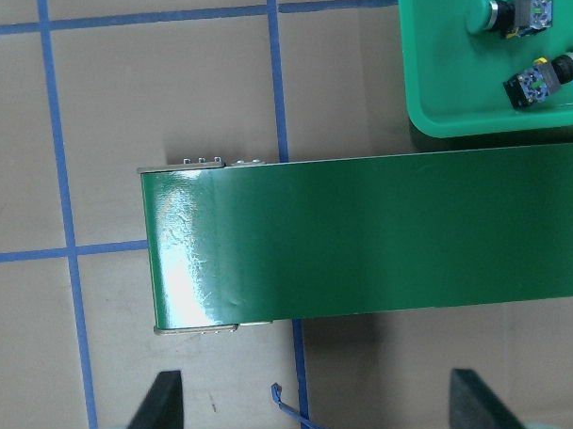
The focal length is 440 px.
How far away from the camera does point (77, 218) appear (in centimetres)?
47.3

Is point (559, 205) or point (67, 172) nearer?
point (559, 205)

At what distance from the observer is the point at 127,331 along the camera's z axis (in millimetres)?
485

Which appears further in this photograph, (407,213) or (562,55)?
(562,55)

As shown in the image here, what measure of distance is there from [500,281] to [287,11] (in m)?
0.350

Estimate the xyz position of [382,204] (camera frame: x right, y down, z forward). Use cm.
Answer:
(8.9, -0.9, 40.8)

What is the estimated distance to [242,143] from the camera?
47.3cm

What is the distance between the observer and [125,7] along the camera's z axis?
457 mm

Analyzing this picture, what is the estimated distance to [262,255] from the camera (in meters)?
0.408

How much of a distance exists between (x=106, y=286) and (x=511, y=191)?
429 millimetres

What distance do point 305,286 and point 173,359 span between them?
190 millimetres

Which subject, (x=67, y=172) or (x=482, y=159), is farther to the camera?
(x=67, y=172)

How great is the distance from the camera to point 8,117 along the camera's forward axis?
1.515 ft

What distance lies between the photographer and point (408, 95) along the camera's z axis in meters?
0.444

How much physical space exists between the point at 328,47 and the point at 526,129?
8.78 inches

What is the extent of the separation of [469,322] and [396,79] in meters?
0.285

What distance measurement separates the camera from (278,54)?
0.466 metres

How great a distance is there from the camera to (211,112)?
46.9 centimetres

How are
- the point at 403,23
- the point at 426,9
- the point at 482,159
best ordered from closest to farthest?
the point at 482,159, the point at 403,23, the point at 426,9

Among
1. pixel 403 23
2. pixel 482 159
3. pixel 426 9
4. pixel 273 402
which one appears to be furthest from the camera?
pixel 273 402

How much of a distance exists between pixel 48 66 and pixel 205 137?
18.0 cm

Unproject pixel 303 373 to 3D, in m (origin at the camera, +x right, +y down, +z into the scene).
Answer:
(0.020, 0.180, 0.494)

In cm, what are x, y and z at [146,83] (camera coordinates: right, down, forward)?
(-14.9, -14.0, 46.4)
